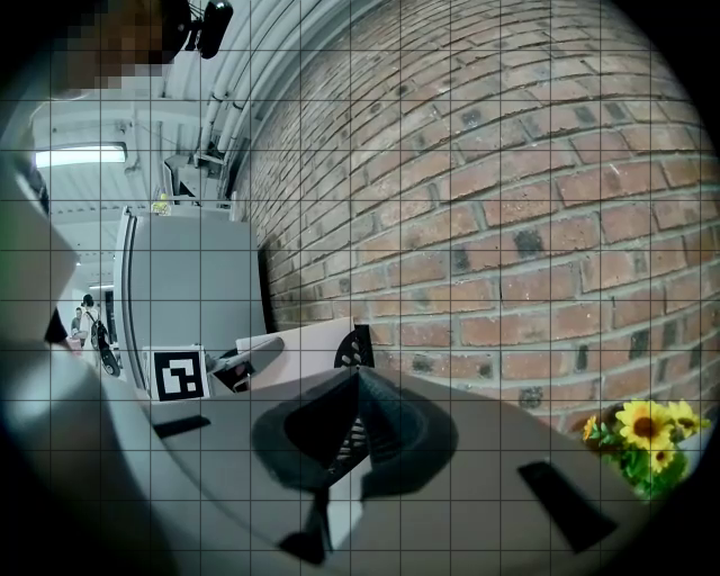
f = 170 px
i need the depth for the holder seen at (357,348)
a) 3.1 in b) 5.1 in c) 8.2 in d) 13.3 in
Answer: d)
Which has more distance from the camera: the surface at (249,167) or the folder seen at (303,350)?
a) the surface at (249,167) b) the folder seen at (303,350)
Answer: a)
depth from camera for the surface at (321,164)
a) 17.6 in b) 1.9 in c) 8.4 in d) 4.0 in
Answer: a)
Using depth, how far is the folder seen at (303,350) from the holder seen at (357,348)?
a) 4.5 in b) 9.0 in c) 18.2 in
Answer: a)
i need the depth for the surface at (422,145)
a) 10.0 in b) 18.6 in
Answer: a)
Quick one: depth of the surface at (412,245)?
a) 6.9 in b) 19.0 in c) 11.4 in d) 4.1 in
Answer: c)
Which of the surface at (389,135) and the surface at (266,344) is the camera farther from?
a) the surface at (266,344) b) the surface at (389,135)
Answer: b)
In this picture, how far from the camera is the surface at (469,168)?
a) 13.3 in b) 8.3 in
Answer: b)
